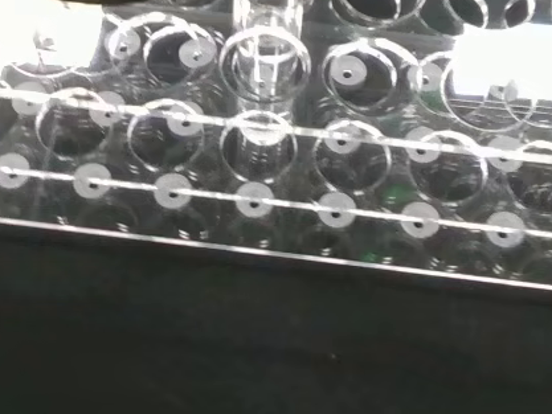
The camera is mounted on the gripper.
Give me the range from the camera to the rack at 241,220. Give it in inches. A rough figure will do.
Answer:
9 inches
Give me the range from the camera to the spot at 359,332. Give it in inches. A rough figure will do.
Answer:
9 inches
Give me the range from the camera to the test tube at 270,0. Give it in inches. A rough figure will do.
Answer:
7 inches
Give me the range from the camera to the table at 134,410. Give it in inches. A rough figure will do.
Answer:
8 inches
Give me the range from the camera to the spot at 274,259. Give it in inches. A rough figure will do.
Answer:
9 inches
